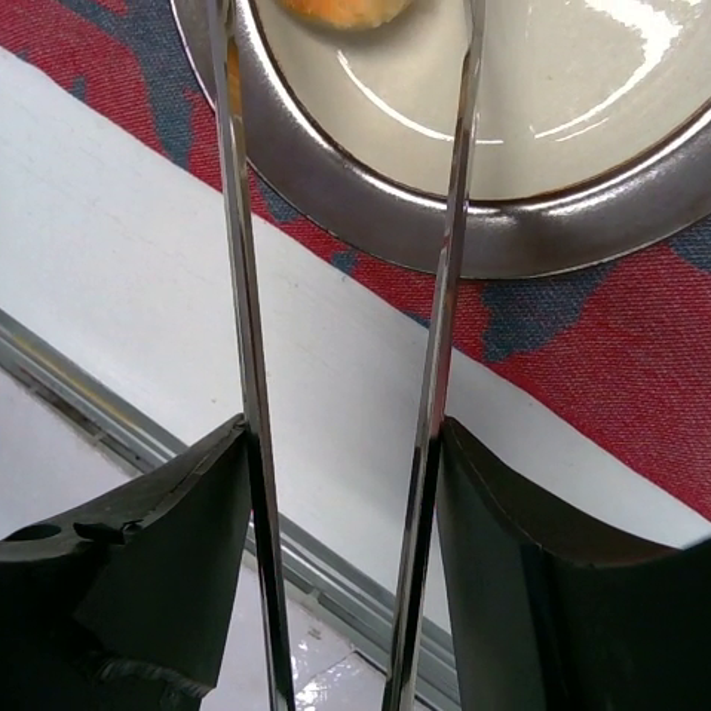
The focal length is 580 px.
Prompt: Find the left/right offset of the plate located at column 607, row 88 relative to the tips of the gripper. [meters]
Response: About 0.080 meters to the right.

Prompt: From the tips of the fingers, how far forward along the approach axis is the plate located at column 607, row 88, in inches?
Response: 3.9 inches more.

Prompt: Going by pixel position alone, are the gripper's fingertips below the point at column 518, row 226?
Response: Yes.

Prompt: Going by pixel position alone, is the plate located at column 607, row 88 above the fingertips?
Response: Yes.

